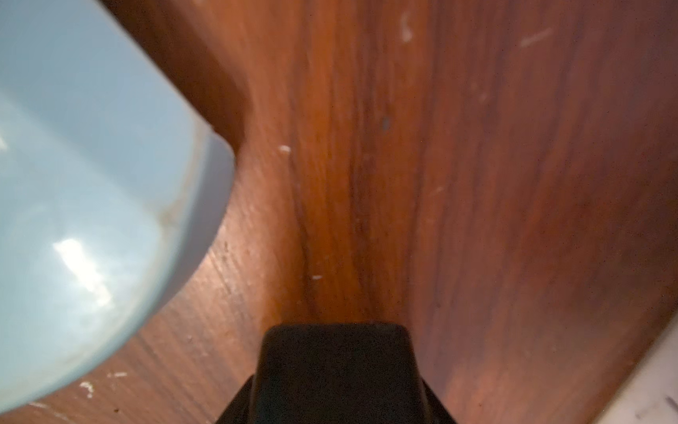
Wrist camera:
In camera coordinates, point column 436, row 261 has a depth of 7cm.
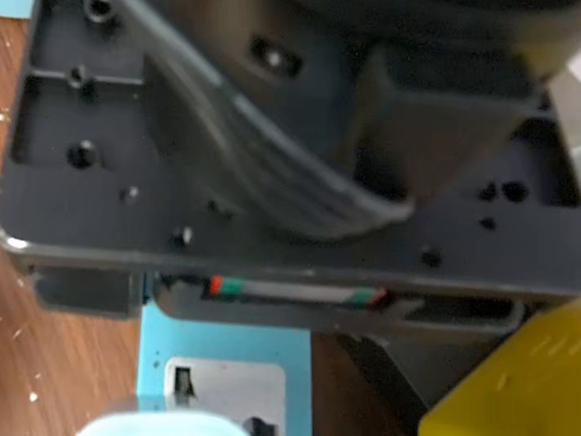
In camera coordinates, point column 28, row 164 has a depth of 9cm.
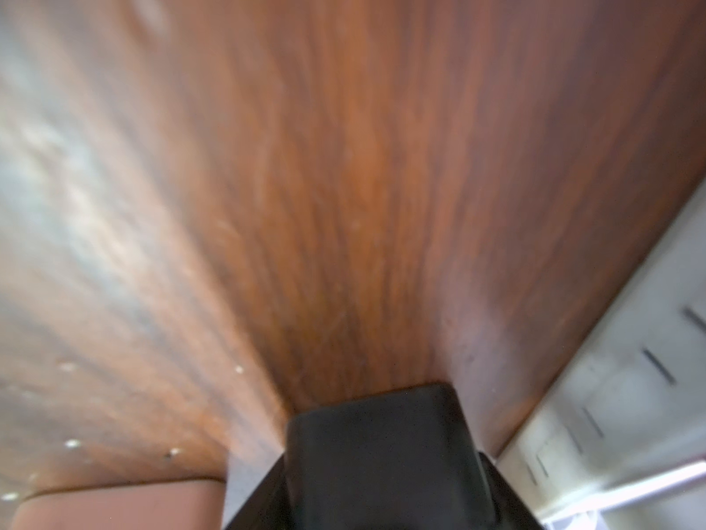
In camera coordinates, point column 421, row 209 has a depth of 5cm.
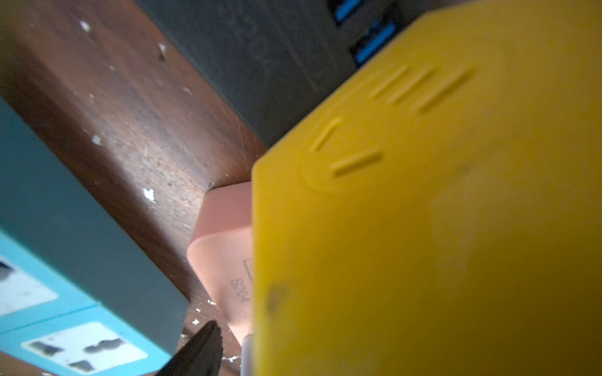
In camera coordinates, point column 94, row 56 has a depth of 6cm.
